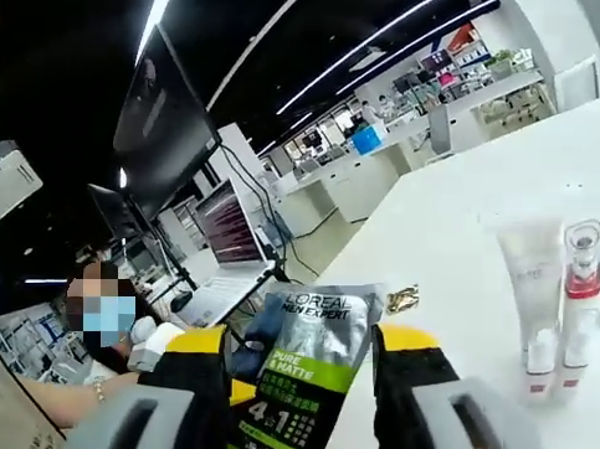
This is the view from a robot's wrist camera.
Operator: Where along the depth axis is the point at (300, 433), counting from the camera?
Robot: 12.4 centimetres.
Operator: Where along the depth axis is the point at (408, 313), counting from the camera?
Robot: 40.3 centimetres.
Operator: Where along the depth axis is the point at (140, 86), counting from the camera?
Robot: 51.9 centimetres.
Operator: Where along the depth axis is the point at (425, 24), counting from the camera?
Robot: 397.0 centimetres.
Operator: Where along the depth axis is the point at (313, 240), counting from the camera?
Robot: 358.1 centimetres.
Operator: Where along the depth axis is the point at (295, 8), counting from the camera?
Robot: 234.9 centimetres.
